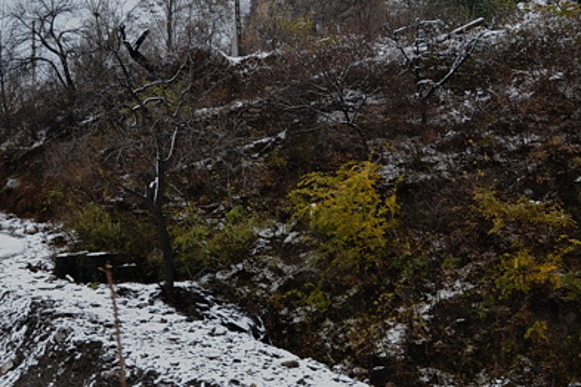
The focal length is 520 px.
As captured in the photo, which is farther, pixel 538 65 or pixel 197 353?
pixel 538 65

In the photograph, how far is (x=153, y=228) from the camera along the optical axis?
11680mm

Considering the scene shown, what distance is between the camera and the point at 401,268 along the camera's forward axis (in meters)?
9.54

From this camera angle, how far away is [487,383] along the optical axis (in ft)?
24.2

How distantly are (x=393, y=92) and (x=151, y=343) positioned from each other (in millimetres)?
9736

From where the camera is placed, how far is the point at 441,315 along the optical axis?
861 centimetres

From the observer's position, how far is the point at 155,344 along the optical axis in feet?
23.8

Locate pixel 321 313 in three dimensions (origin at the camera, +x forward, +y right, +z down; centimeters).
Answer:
(929, 55, 213)

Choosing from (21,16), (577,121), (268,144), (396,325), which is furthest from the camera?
(21,16)

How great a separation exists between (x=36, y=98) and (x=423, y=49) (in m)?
16.7

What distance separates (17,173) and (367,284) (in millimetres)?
14638

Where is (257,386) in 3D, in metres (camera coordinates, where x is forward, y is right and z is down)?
(6.11, -0.38, 2.24)

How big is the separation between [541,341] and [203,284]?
586 cm

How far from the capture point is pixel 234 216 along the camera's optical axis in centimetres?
1144

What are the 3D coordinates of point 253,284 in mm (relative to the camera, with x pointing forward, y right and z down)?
(10164, -719, 1761)

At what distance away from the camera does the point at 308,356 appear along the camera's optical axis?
28.2 ft

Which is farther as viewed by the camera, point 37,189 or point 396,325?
point 37,189

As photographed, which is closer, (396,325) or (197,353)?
(197,353)

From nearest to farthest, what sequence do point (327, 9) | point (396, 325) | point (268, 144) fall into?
point (396, 325)
point (268, 144)
point (327, 9)

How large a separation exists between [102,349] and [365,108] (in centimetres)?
941

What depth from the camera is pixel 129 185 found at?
13.0 meters

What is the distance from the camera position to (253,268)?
10522mm

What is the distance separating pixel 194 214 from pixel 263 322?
326cm
